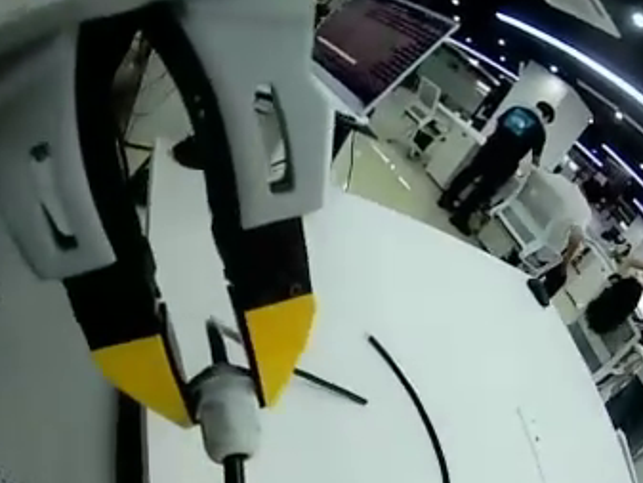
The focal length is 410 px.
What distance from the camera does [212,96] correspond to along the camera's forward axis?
0.278 feet

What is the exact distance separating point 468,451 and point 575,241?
2.950 m

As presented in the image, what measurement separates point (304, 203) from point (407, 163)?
15.946ft

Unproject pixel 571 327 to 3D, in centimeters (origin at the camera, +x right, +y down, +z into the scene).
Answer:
(178.3, 47.6, 239.2)

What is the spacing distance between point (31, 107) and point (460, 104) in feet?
21.539

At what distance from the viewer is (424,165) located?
5.047 meters

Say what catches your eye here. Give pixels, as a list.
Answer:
- black cable [231, 478]

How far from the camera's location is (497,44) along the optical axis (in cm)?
575.9

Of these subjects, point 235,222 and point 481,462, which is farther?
point 481,462

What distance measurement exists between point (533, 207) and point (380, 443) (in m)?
2.974

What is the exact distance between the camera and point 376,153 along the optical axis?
14.185 feet

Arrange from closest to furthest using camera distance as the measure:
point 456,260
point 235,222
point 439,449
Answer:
point 235,222 → point 439,449 → point 456,260

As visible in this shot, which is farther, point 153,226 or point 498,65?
point 498,65

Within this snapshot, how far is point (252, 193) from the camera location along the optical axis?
9.4 cm

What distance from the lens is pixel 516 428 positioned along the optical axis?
523 millimetres

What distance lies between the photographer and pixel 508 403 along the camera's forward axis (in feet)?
1.839

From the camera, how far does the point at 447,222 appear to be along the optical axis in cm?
388.3

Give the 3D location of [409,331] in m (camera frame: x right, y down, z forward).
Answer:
(0.124, 0.119, 0.541)
